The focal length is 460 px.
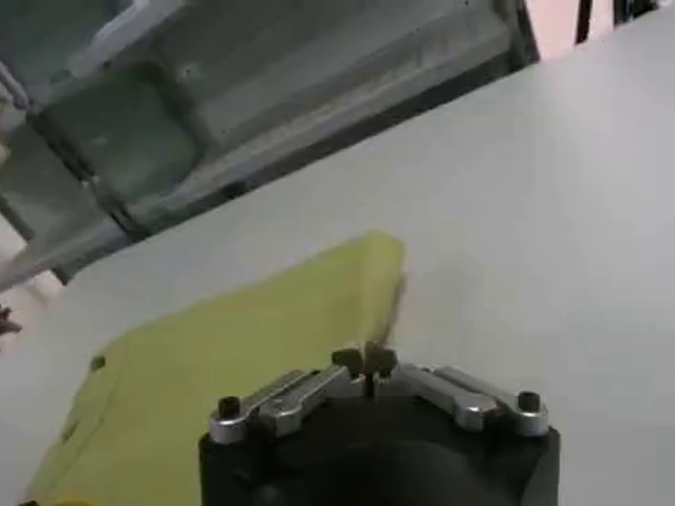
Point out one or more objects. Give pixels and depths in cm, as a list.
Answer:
- shirt [238, 358]: 30.9 cm

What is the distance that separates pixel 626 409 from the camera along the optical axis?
158 millimetres

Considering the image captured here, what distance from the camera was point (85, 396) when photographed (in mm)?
382

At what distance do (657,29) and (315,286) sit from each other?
0.368m

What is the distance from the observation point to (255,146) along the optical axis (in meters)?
1.140

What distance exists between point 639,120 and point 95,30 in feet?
4.323

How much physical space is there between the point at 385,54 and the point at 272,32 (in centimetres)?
32.1

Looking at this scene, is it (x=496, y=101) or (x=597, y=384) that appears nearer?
(x=597, y=384)

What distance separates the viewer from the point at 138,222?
3.701ft

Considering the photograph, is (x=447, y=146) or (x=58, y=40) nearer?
(x=447, y=146)

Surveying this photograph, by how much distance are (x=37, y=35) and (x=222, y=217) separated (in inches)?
32.24

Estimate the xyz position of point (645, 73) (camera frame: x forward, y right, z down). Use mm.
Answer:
(335, 233, -135)

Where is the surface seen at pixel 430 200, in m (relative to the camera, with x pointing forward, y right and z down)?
(0.351, 0.072, -0.041)

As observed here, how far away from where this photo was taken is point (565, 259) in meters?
0.230

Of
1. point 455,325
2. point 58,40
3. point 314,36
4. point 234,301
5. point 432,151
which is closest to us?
point 455,325

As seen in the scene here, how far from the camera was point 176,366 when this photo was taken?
1.126 feet

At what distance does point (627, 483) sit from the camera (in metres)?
0.140

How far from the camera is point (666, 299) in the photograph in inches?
7.21
